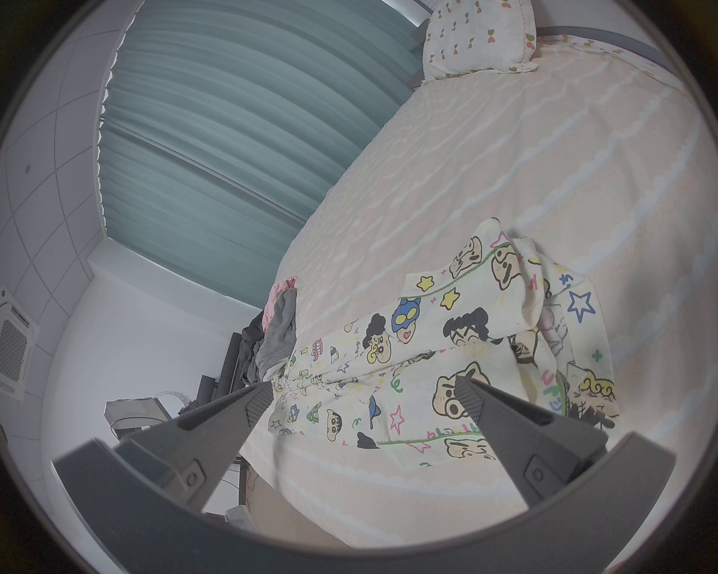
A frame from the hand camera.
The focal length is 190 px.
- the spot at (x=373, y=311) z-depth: 32.0 centimetres
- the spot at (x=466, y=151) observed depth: 27.2 centimetres
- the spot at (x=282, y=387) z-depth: 44.9 centimetres
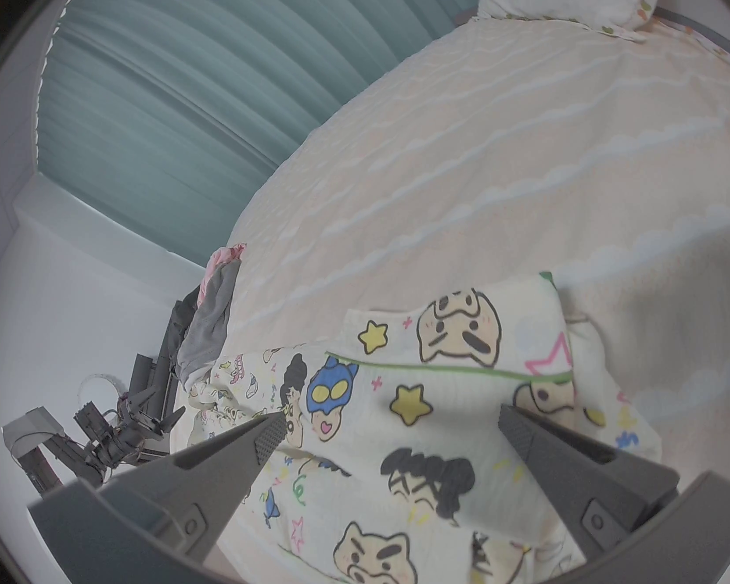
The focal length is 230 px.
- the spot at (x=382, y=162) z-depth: 28.8 centimetres
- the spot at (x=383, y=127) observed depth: 35.0 centimetres
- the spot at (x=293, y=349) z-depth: 22.4 centimetres
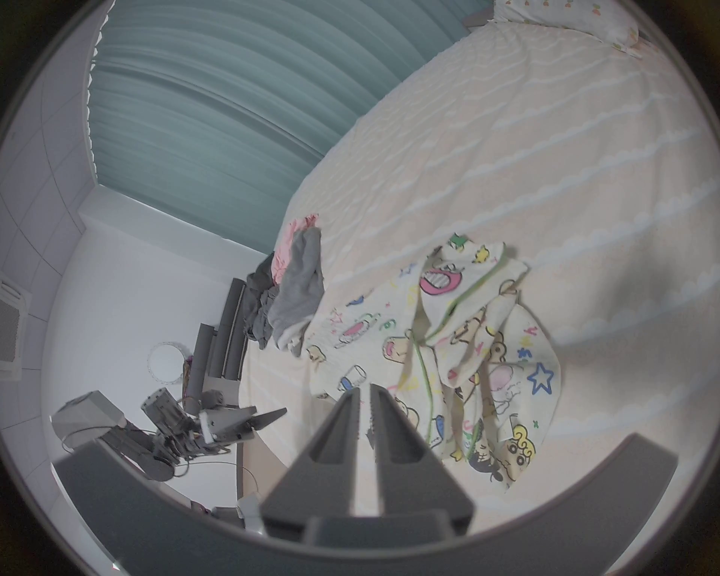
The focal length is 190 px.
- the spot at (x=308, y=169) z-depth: 139.6 centimetres
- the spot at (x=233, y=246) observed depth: 220.9 centimetres
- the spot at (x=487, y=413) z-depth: 12.9 centimetres
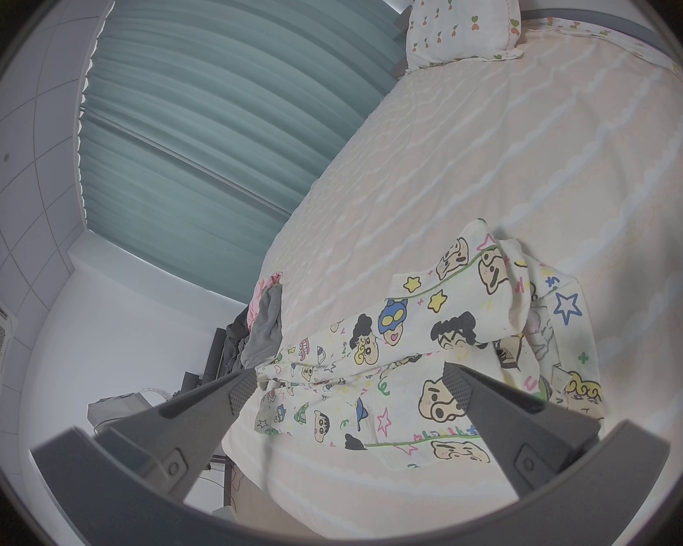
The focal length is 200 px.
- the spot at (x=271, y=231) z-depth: 179.3 centimetres
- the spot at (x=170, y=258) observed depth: 193.3 centimetres
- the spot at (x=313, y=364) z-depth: 35.4 centimetres
